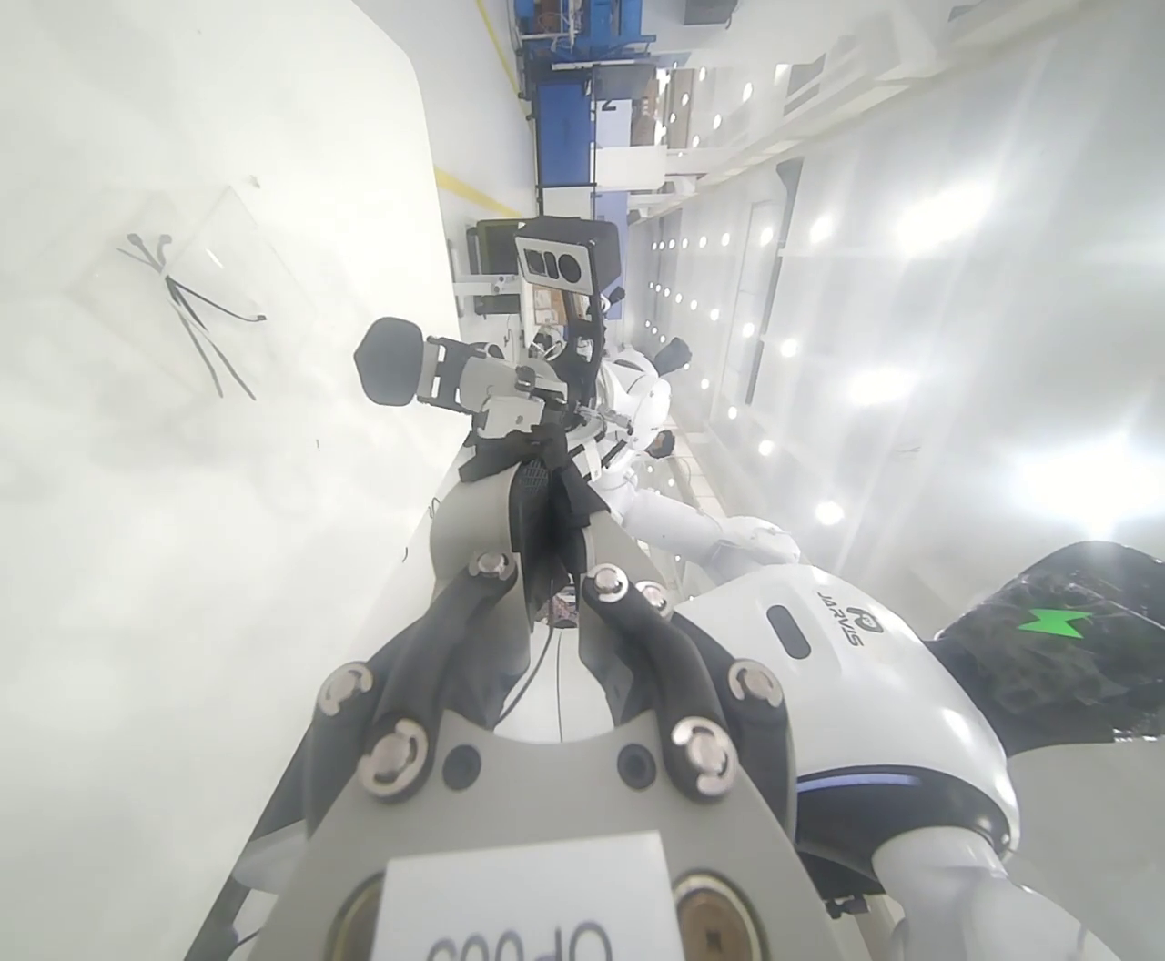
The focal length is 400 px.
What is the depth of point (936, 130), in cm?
364.2
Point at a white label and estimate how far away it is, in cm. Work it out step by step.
Pixel: (596, 899)
Endpoints: (382, 896), (672, 896)
Span in the image = 672 − 382 = 290 px
True span ≈ 3.3 cm
Depth = focal length × true span / span in the image = 400 × 3.3 / 290 = 4.6 cm
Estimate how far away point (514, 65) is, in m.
4.50
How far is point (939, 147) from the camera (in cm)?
362.9
